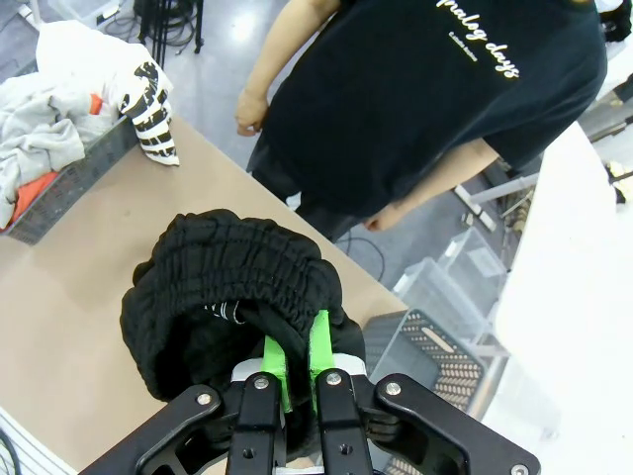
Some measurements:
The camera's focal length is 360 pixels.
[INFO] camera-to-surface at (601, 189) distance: 1249 mm
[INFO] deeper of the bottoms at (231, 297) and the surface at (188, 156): the surface at (188, 156)
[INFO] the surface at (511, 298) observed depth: 831 mm
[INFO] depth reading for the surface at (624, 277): 1478 mm
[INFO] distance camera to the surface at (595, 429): 1108 mm
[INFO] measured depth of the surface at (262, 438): 79 mm
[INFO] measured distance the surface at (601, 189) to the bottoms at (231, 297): 1756 mm
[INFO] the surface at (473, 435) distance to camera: 76 mm
